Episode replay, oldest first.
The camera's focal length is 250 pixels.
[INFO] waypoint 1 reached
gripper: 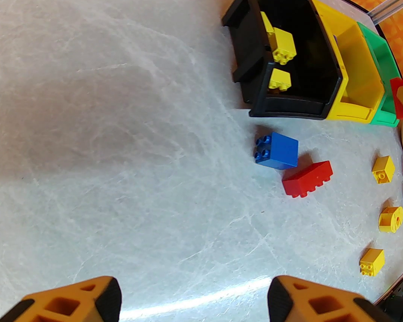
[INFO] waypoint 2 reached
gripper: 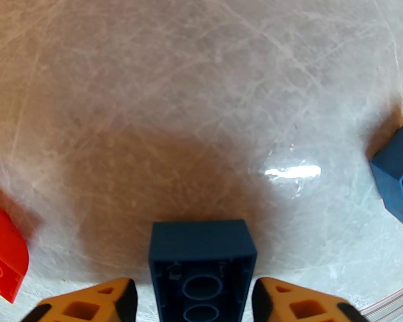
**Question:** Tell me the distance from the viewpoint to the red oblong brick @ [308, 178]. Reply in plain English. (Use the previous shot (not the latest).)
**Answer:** The red oblong brick @ [308, 178] has a depth from the camera of 10.9 inches.

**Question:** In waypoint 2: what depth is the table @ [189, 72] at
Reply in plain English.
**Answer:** The range from the camera to the table @ [189, 72] is 2.9 inches.

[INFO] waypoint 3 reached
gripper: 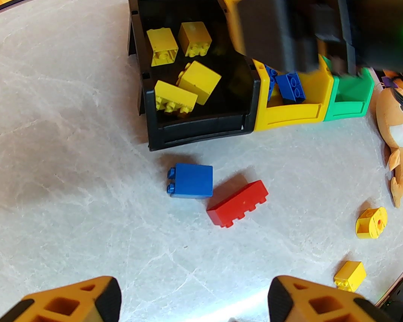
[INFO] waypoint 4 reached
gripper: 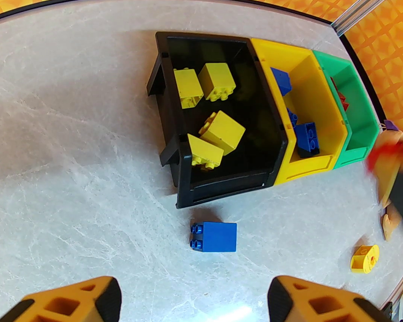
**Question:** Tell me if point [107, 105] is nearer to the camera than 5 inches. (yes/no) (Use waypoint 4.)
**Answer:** no

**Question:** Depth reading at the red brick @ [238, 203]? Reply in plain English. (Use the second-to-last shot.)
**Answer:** The camera sees the red brick @ [238, 203] at a depth of 10.2 inches.

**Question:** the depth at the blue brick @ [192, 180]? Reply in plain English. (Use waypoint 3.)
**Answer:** The range from the camera to the blue brick @ [192, 180] is 9.9 inches.

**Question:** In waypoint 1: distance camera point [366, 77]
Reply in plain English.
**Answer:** Point [366, 77] lies at roughly 12.9 inches from the camera.

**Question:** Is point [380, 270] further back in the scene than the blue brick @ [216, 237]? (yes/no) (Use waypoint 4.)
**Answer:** yes

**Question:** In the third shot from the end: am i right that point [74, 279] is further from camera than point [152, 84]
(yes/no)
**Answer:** yes

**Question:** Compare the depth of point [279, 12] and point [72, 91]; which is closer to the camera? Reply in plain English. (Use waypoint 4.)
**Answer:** In the depth comparison of point [279, 12] and point [72, 91], the closer one is point [72, 91].

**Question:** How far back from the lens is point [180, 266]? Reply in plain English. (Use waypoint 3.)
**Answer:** Point [180, 266] has a depth from the camera of 10.1 inches.

